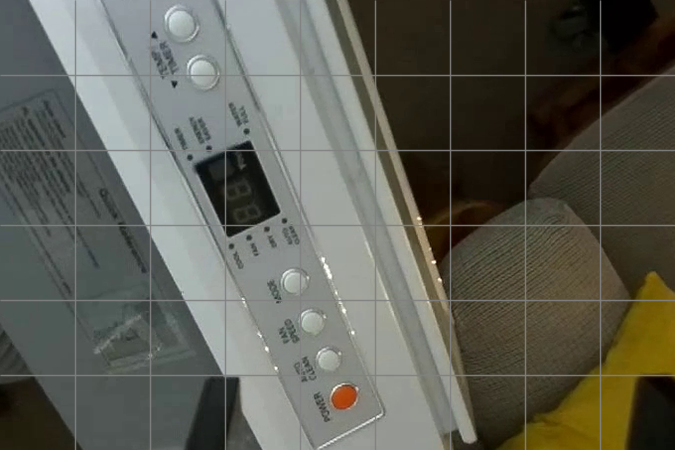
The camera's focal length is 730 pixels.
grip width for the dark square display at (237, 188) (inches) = 1.2
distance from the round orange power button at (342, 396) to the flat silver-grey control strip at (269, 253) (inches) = 3.8
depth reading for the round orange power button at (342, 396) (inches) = 16.2
